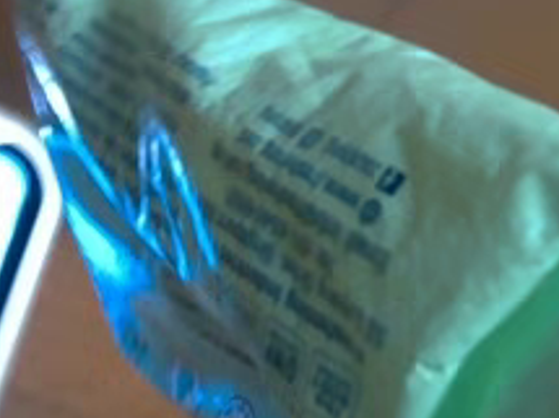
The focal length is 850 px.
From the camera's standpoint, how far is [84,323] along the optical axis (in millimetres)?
355

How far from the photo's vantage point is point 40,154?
0.265 metres

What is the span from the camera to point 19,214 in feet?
0.856

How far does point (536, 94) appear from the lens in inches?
11.55

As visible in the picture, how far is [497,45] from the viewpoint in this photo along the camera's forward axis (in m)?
0.283

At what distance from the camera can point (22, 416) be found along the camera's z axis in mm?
324

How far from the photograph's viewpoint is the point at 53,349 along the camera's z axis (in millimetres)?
342

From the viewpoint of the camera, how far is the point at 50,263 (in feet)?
1.171
